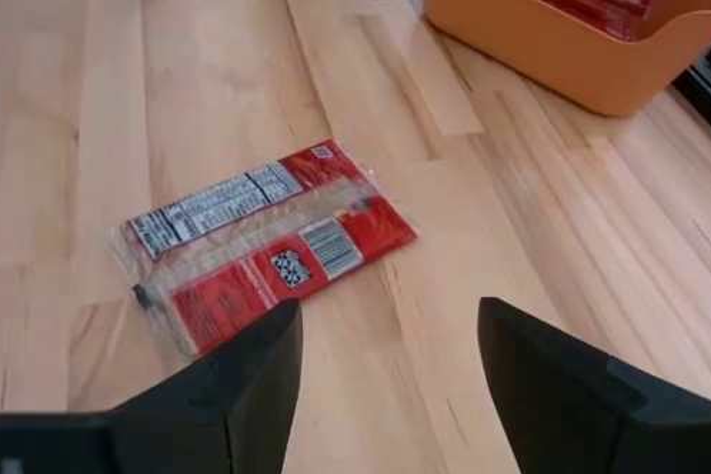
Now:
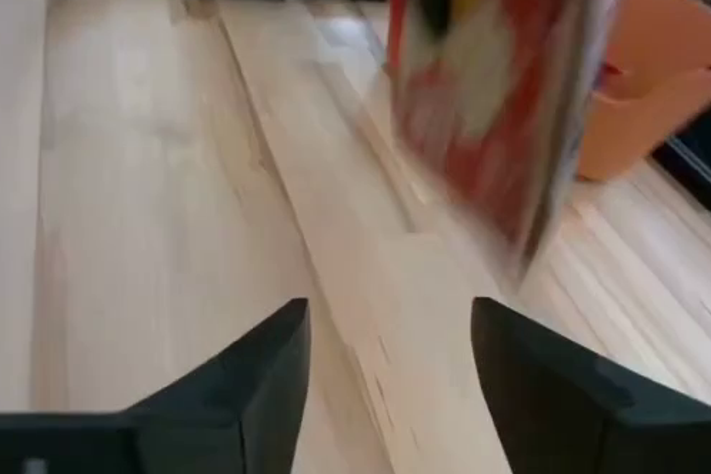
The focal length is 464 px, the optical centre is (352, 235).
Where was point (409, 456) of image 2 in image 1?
[414, 317]
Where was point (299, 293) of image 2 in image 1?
[338, 204]
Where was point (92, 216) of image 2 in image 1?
[186, 146]
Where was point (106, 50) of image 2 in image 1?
[186, 14]
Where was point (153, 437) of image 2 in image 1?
on the gripper
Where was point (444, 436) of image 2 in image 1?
[443, 307]
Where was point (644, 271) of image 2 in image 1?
[643, 196]
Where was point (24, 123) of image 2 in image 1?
[133, 77]
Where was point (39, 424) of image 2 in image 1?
on the gripper
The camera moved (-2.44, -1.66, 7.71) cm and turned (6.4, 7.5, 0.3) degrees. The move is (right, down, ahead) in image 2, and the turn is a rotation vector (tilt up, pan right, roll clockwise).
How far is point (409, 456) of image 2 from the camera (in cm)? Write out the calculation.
Same point in image 1: (414, 317)
Lens distortion: small
With the camera's turn undone = (414, 317) rotated by (-6.4, -7.5, -0.3) degrees = (354, 371)
Parallax in y = 371 - 456 = -85 px
Pixels from centre = 371 - 235 = 136 px
Depth = (focal length × move down - pixels from centre × move ahead) / parallax = (464 × (-1.66) - 136 × 7.71) / (-85) = (-770.24 - 1048.56) / (-85) = -1818.8 / (-85) = 21.4 cm
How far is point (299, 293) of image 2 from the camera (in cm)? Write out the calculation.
Same point in image 1: (338, 204)
Lens distortion: small
With the camera's turn undone = (338, 204) rotated by (-6.4, -7.5, -0.3) degrees = (277, 256)
Parallax in y = 256 - 293 = -37 px
Pixels from centre = 256 - 235 = 21 px
Depth = (focal length × move down - pixels from centre × move ahead) / parallax = (464 × (-1.66) - 21 × 7.71) / (-37) = (-770.24 - 161.91) / (-37) = -932.15 / (-37) = 25.2 cm
